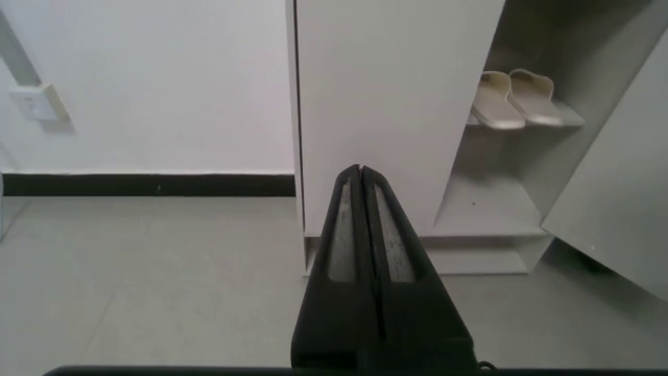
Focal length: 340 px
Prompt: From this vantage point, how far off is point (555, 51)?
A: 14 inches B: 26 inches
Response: B

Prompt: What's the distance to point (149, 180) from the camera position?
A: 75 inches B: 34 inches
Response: B

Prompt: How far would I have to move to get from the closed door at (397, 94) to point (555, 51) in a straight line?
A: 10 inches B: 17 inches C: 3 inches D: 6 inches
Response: B

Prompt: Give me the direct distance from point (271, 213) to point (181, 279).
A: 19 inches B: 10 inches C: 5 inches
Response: B

